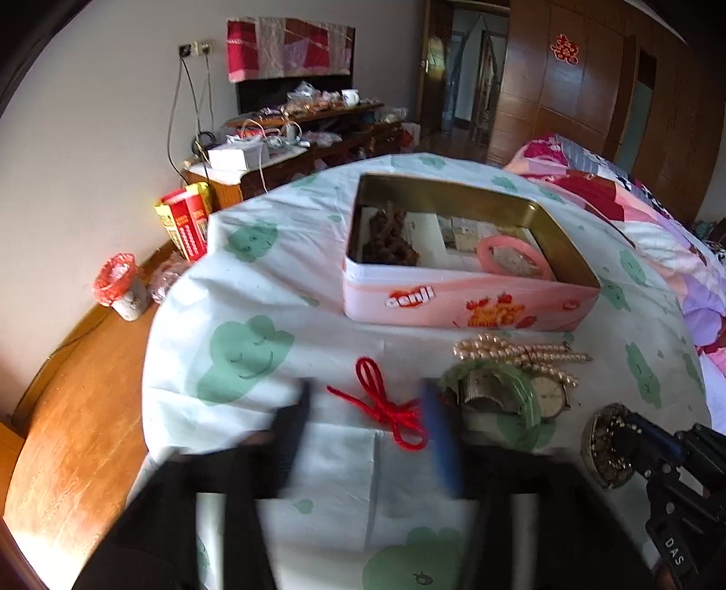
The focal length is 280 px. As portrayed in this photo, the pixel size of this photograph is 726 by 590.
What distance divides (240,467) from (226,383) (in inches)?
3.16

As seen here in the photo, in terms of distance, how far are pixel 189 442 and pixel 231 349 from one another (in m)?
0.059

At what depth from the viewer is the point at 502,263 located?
0.773ft

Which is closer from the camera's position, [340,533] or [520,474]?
[520,474]

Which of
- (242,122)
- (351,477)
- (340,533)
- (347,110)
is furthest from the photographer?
(347,110)

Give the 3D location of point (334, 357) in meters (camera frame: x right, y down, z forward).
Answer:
(-0.018, 0.025, 0.155)

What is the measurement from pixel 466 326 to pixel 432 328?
25 mm

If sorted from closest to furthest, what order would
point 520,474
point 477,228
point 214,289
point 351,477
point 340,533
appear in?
point 520,474, point 340,533, point 351,477, point 214,289, point 477,228

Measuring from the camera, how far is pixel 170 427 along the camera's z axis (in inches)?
4.69

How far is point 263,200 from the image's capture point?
28.1 centimetres

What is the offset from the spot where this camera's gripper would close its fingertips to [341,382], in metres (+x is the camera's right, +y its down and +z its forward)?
(-0.013, 0.003, 0.015)

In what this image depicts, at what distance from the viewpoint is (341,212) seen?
0.891 ft

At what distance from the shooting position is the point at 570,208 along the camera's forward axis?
339mm

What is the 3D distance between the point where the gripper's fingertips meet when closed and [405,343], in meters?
0.049

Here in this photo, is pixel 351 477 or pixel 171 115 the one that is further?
pixel 171 115

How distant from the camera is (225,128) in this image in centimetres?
104.2

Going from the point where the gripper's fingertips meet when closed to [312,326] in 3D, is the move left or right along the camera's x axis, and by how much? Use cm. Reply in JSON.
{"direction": "left", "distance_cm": 3.2}

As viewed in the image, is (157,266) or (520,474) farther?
(157,266)

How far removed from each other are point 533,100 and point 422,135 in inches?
56.22

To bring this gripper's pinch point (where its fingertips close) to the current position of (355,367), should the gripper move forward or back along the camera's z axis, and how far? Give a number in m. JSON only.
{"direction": "forward", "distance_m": 0.021}

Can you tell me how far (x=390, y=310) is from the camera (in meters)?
0.175

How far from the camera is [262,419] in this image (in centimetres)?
12.4

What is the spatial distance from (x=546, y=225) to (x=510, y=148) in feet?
9.598

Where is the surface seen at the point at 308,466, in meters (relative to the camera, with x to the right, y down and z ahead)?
(-0.026, 0.069, 0.111)

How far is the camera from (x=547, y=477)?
55mm

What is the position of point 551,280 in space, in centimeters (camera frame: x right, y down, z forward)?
(17.6, -3.0, 22.1)

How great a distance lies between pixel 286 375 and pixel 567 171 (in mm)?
1002
